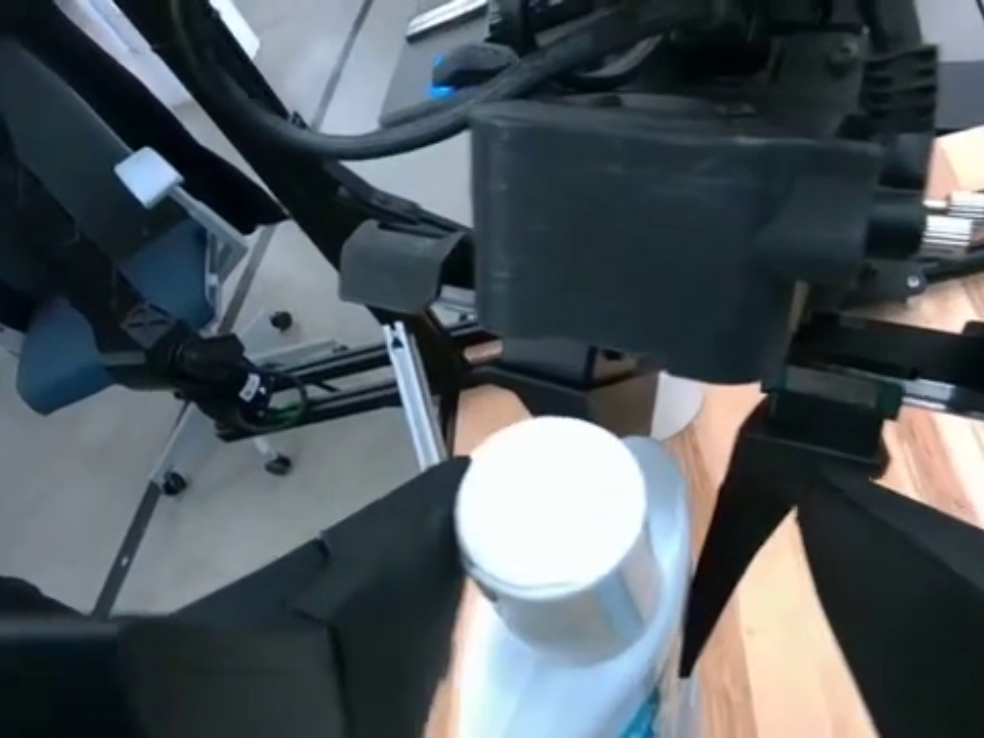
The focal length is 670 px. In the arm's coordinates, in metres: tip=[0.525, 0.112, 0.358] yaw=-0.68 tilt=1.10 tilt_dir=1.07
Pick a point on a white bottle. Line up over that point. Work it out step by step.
White bottle: at (572, 499)
Going straight down, the gripper lands at: (641, 485)
Offset right in the image: about -0.005 m
Offset up in the image: about -0.012 m
Image right, in the arm's axes = (cos(yaw), sin(yaw)) = (cos(-0.68), sin(-0.68)) = (0.778, -0.629)
Image up, in the arm's axes = (-sin(yaw), cos(yaw)) = (0.629, 0.778)
Move = offset right * image right + offset up * image up = -0.005 * (0.778, -0.629) + (-0.012) * (0.629, 0.778) = (-0.011, -0.006) m
New position = tip + move = (0.525, 0.112) + (-0.011, -0.006) = (0.514, 0.106) m
Length of the move = sqrt((-0.011)^2 + (-0.006)^2) = 0.013 m
Lined up before moving (within 0.02 m)? 0.013 < 0.02, so yes
